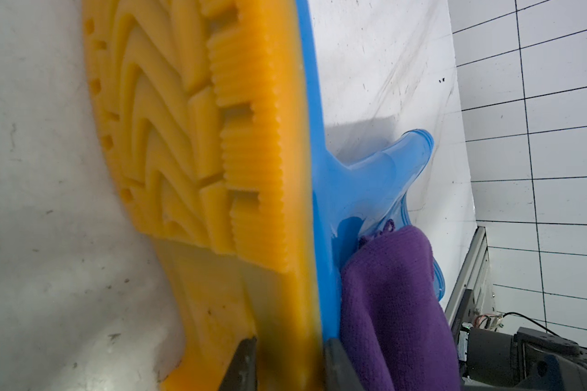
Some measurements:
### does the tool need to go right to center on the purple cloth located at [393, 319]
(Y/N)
Y

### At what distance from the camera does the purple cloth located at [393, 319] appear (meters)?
It's 0.131 m away.

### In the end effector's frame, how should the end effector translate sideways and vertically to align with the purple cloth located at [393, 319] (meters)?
Shift 0.049 m right and 0.022 m down.

